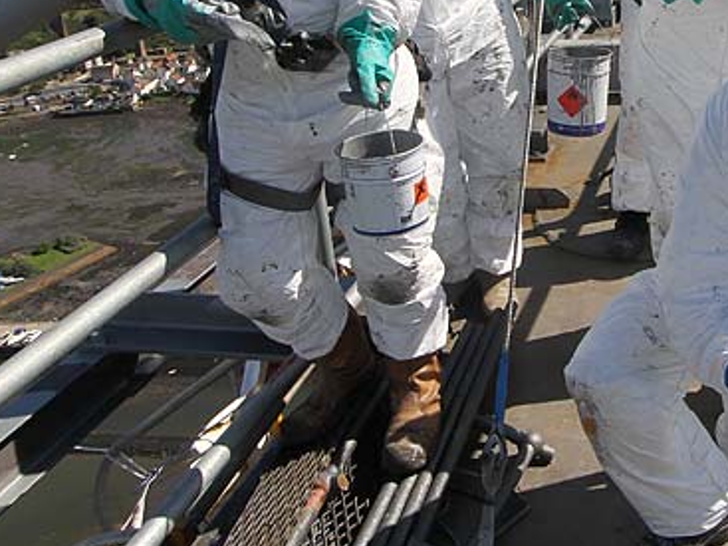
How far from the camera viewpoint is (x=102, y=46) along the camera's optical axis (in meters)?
2.35

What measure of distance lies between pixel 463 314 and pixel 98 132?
54.5 meters

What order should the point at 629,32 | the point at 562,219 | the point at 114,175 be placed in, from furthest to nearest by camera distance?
the point at 114,175, the point at 562,219, the point at 629,32

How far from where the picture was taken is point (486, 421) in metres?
3.07

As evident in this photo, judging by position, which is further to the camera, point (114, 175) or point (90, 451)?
point (114, 175)

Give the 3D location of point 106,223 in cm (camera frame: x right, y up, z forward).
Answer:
(-983, 215, 4378)

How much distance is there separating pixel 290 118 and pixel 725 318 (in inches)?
47.5

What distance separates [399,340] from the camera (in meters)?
2.83

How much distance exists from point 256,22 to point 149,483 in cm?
141

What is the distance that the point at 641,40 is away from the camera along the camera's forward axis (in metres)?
3.33

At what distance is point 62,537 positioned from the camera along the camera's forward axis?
74.9 ft

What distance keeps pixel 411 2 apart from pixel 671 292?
98cm

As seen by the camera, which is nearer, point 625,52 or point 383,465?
point 383,465

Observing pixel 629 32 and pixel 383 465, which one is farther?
pixel 629 32

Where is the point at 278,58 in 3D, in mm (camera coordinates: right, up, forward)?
(-193, 509, 2484)

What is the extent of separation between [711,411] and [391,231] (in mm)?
1164

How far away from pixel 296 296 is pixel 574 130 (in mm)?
2548

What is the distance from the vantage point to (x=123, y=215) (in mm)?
44028

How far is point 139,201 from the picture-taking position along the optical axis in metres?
44.7

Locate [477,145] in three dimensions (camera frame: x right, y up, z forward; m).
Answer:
(0.40, 0.45, 3.61)

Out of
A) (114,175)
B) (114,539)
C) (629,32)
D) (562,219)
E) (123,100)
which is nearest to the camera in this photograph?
(114,539)

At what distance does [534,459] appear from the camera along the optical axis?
303 centimetres

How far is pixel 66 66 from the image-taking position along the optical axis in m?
2.21
